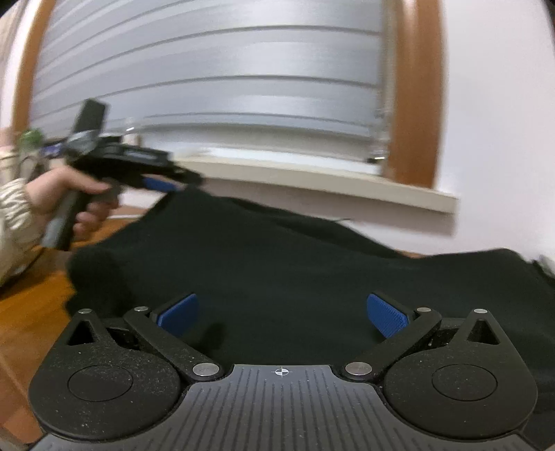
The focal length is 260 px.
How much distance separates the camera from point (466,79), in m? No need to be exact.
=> 0.27
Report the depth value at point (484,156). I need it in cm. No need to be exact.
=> 31
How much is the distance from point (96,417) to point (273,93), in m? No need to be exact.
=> 0.49
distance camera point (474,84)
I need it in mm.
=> 272
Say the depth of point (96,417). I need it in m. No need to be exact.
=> 0.03
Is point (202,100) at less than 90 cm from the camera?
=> Yes
